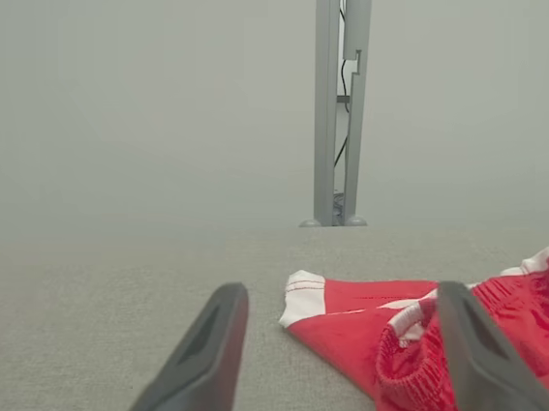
viewer distance to point x=69, y=312: 0.33m
viewer distance to point x=10, y=289: 0.37m
viewer distance to point x=47, y=164: 0.76m
viewer distance to point x=542, y=49: 0.68m
viewer distance to point x=228, y=154: 0.75m
viewer distance to point x=197, y=206: 0.78m
point x=228, y=154–point x=64, y=256 distance: 0.36m
